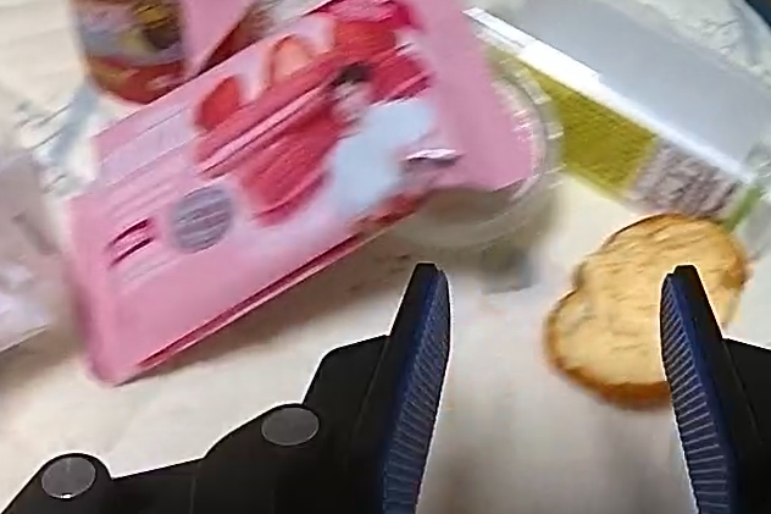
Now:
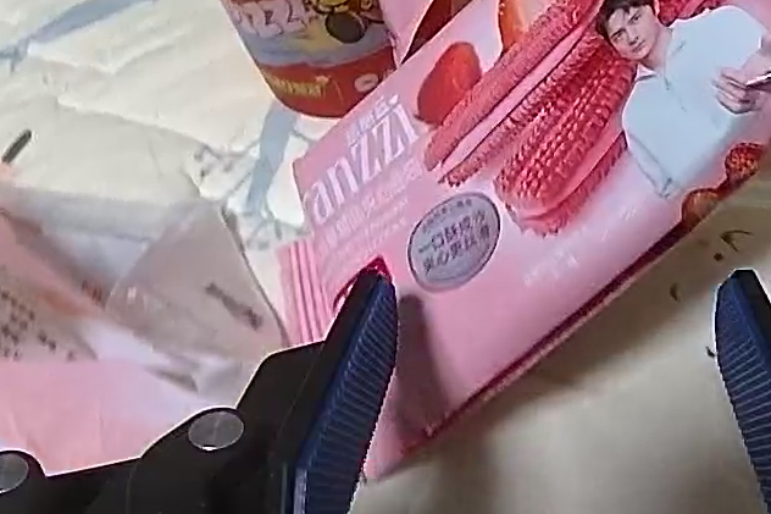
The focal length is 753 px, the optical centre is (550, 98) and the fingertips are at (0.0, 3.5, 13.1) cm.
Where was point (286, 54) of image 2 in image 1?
[107, 47]
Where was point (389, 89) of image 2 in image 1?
[179, 97]
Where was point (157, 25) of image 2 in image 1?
out of view
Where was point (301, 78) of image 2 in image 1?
[115, 68]
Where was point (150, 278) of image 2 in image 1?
out of view
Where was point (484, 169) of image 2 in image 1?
[232, 171]
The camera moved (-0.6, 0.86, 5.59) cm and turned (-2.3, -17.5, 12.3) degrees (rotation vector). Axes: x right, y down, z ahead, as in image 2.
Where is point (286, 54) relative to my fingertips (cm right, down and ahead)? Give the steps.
Match in image 1: (107, 47)
Lens distortion: too large to triangulate
Depth ~ 17.5 cm
Right of the camera ~ -6.4 cm
Down from the camera ~ -1.1 cm
Offset = (right, down, depth) - fingertips = (-6.4, -1.1, 17.5) - (0.0, 3.5, 13.1) = (-6.4, -4.6, 4.4) cm
Between the fingers? no
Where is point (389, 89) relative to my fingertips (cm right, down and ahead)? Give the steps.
Match in image 1: (179, 97)
Lens distortion: too large to triangulate
Depth ~ 15.0 cm
Right of the camera = (x - centre x) * depth / focal length = (389 - 550) * 15.0 / 753 = -3.2 cm
Down from the camera = (y - centre y) * depth / focal length = (89 - 98) * 15.0 / 753 = -0.2 cm
Offset = (right, down, depth) - fingertips = (-3.2, -0.2, 15.0) - (0.0, 3.5, 13.1) = (-3.2, -3.7, 1.9) cm
Between the fingers? no
